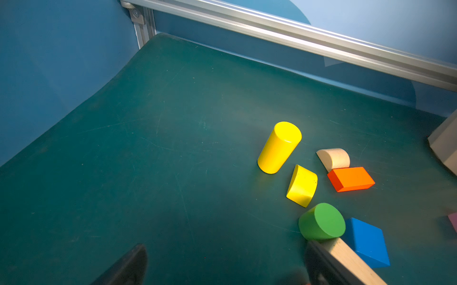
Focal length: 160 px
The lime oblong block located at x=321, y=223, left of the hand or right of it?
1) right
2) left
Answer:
1) right
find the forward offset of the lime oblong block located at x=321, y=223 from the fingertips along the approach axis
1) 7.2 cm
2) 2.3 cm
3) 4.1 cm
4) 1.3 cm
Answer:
3) 4.1 cm
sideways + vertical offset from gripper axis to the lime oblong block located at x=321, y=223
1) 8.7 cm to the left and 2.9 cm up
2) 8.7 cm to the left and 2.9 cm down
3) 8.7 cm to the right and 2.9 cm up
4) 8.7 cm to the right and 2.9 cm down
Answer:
4) 8.7 cm to the right and 2.9 cm down
